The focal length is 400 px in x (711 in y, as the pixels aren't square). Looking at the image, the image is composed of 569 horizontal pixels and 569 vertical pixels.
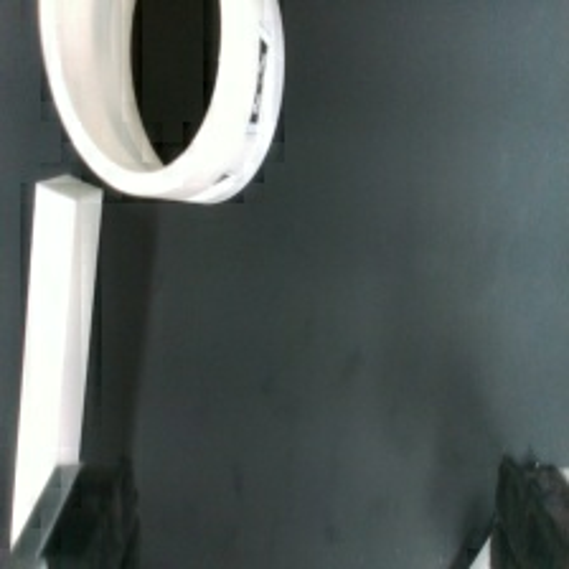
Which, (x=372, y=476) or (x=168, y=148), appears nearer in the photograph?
(x=168, y=148)

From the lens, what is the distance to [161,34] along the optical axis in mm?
219

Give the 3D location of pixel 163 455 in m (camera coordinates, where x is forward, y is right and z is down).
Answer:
(0.250, -0.078, 0.062)

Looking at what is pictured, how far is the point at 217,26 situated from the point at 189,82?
0.023 metres

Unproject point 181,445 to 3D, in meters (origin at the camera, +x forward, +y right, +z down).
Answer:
(0.249, -0.066, 0.058)

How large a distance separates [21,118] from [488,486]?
304 millimetres

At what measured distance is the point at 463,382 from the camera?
0.802 ft

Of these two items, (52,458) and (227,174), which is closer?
(227,174)

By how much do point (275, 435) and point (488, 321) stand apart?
0.134 meters

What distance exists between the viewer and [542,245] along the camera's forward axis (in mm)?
234

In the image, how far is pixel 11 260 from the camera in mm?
236

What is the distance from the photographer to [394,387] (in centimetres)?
24.5

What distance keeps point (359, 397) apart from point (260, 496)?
0.072 m

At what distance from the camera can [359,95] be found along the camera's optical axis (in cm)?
22.3

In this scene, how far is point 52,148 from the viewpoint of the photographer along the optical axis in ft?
0.750

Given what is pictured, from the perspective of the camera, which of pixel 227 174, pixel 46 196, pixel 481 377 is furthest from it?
pixel 481 377

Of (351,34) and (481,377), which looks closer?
(351,34)

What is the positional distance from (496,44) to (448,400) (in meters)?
0.118

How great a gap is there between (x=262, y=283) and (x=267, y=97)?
2.50 inches

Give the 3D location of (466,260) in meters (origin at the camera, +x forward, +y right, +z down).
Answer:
(0.235, 0.104, -0.006)

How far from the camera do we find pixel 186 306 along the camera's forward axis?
0.783 ft

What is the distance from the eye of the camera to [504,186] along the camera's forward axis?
230 millimetres

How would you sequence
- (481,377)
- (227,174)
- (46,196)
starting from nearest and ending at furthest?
1. (227,174)
2. (46,196)
3. (481,377)
